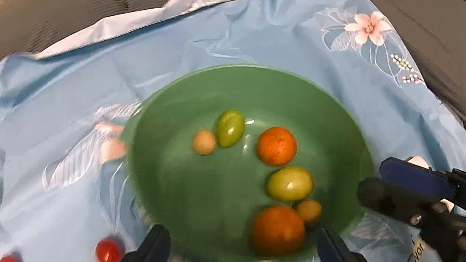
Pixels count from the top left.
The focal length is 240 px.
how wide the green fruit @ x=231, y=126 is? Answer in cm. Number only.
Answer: 3.2
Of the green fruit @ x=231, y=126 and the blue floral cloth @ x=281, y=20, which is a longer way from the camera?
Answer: blue floral cloth
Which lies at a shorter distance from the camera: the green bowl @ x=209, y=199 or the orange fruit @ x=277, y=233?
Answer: orange fruit
